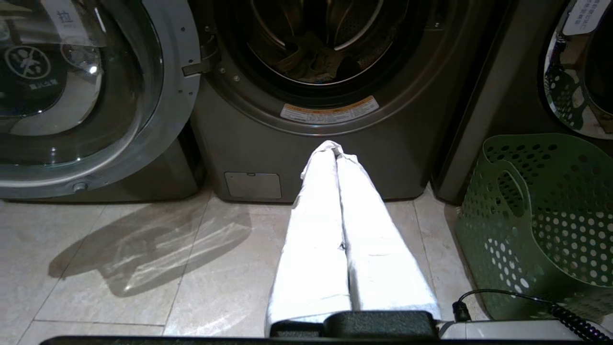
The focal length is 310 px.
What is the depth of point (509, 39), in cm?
62.8
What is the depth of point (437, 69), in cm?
68.9
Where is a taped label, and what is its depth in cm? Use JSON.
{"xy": [316, 116], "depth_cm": 79.1}
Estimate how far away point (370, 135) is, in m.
0.805
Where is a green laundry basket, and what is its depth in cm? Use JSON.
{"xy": [552, 245], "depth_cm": 81.8}
